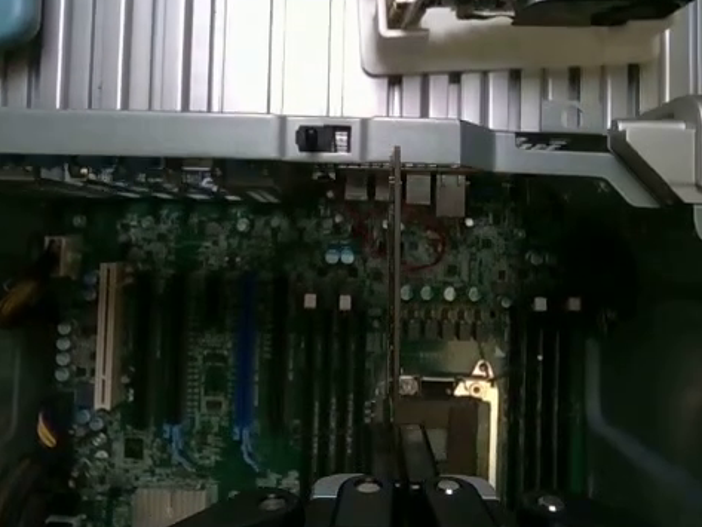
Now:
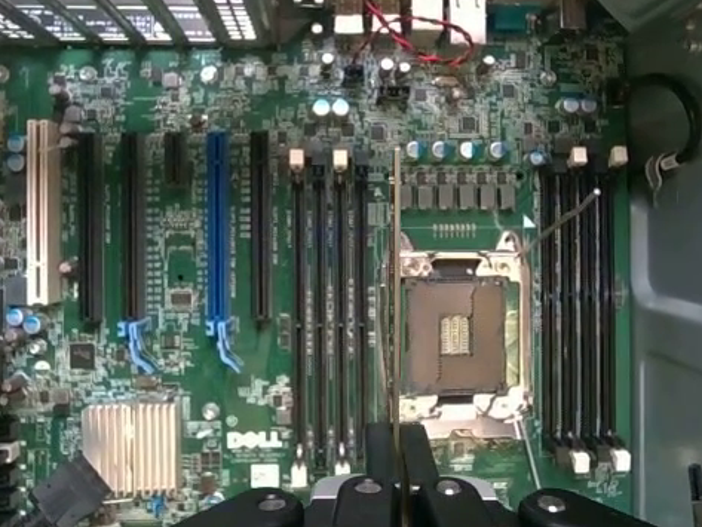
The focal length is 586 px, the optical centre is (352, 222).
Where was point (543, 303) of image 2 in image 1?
[510, 420]
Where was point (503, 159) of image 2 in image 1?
[480, 301]
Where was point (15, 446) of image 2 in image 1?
[78, 519]
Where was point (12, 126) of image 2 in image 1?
[87, 263]
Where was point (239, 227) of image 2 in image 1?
[263, 349]
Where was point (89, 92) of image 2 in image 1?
[148, 237]
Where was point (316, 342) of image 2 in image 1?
[321, 444]
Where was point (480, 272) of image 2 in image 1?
[457, 393]
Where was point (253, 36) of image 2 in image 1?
[278, 201]
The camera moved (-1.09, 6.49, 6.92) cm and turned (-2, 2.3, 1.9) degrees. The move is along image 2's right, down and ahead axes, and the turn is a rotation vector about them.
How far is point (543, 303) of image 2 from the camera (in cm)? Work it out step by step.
In image 1: (510, 420)
Lens distortion: small
Corrected for the turn = (510, 420) rotated by (2, -2.3, -1.9) degrees = (489, 391)
Parallax in y = 391 − 303 = 88 px
Pixels from centre = 391 − 222 = 169 px
Depth = (focal length × move down − pixels from centre × move ahead) / parallax = (586 × 6.49 − 169 × 6.92) / 88 = (3803.14 − 1169.48) / 88 = 2633.66 / 88 = 29.9 cm
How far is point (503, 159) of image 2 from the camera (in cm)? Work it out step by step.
In image 1: (480, 301)
Lens distortion: small
Corrected for the turn = (480, 301) rotated by (2, -2.3, -1.9) degrees = (457, 276)
Parallax in y = 276 − 159 = 117 px
Pixels from centre = 276 − 222 = 54 px
Depth = (focal length × move down − pixels from centre × move ahead) / parallax = (586 × 6.49 − 54 × 6.92) / 117 = (3803.14 − 373.68) / 117 = 3429.46 / 117 = 29.3 cm
